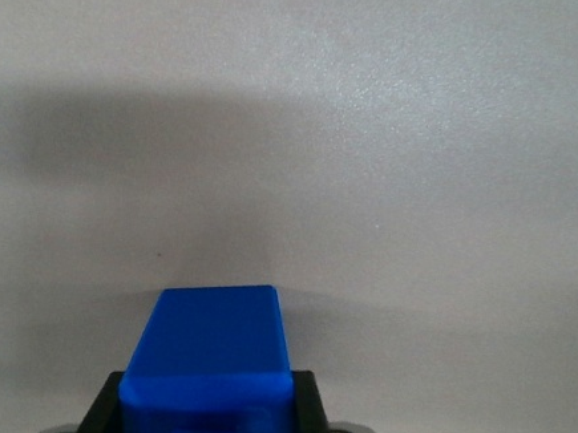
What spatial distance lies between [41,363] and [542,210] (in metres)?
0.207

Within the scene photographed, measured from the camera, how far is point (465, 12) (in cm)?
18.7

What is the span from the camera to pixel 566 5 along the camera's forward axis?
7.47 inches

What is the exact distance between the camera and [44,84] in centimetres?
17.9

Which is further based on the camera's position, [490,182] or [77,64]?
[490,182]

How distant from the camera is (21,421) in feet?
0.672

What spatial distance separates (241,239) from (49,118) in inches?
3.33

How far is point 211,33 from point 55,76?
0.194 ft

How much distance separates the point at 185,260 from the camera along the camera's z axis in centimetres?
19.7

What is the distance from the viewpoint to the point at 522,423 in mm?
222

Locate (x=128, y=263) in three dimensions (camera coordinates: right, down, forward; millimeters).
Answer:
(-63, 18, 195)

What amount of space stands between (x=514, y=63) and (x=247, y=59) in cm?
9.8

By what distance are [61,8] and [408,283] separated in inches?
6.51

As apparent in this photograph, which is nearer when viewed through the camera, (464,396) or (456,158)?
(456,158)

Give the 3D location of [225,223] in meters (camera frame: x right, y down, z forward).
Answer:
(-0.025, 0.003, 0.195)

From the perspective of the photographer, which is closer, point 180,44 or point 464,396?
point 180,44

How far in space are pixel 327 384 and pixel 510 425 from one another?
8.0cm

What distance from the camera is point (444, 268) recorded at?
206 millimetres

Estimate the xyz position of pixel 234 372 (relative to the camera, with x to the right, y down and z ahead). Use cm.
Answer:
(-1.4, 4.0, 13.1)

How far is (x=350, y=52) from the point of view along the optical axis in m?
0.186

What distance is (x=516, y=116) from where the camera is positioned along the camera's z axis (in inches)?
7.73
